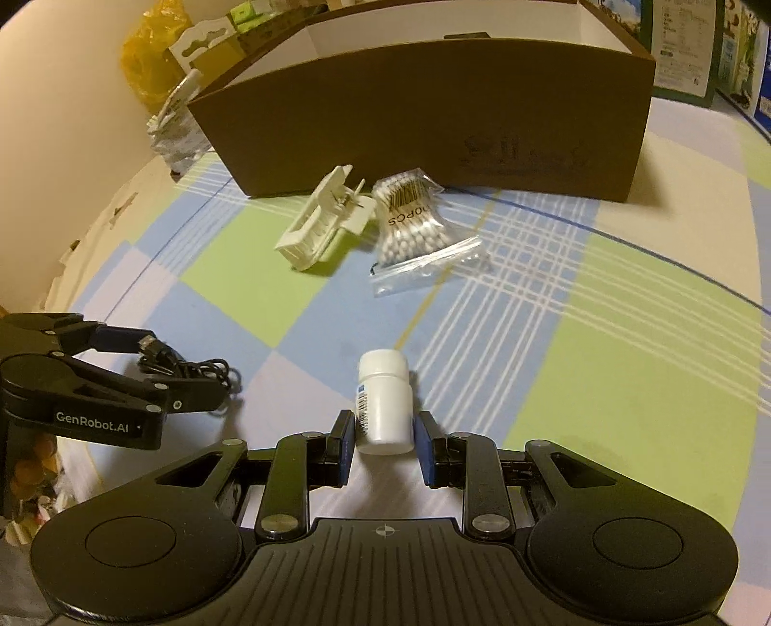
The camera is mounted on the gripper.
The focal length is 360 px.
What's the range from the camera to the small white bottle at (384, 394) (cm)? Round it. ~14 centimeters
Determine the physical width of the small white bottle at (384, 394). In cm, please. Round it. ~2 centimeters
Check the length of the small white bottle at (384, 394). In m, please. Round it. ~0.05 meters
